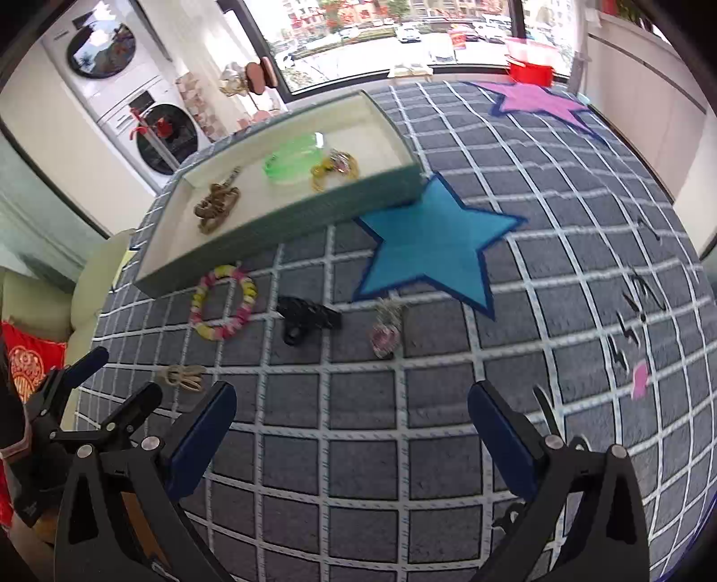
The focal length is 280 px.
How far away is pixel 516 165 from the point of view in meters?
0.191

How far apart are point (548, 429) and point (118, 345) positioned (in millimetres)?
403

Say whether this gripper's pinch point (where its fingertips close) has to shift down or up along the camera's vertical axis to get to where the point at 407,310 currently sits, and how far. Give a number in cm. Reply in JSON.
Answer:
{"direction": "up", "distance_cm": 3.4}

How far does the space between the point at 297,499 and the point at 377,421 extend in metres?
0.066

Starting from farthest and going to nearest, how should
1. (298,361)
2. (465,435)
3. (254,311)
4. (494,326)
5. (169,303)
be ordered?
(169,303) → (254,311) → (298,361) → (494,326) → (465,435)

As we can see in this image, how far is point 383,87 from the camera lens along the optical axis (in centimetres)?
33.9

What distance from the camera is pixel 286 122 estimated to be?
29.7cm

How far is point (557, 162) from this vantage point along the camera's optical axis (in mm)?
179

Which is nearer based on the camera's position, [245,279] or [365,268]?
[365,268]

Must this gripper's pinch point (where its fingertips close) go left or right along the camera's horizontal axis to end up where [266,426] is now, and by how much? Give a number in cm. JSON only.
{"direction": "left", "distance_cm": 5.2}

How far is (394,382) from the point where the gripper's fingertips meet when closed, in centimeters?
2.7

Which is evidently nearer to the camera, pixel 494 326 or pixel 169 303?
pixel 494 326

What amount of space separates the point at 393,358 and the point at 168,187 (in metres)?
0.509

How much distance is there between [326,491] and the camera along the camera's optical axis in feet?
0.409

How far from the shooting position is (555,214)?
158 mm

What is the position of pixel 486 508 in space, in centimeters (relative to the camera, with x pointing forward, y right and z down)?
(9.7, 6.8, 10.2)

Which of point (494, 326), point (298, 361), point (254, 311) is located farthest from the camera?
point (254, 311)

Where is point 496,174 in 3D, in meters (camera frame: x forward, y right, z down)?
(0.191, 0.124, -0.111)

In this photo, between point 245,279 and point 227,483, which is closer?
point 227,483

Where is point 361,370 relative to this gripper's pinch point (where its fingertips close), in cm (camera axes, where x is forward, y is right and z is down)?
(2.3, 0.5, 0.0)

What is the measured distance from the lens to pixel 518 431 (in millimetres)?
66

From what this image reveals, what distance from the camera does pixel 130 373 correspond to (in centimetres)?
21.2

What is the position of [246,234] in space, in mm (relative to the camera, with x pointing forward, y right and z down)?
(200, -82, -56)

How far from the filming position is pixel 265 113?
139.5cm

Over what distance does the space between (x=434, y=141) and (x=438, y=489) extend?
0.950 feet

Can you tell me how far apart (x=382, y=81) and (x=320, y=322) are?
6.609 ft

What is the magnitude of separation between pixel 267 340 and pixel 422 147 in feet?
0.745
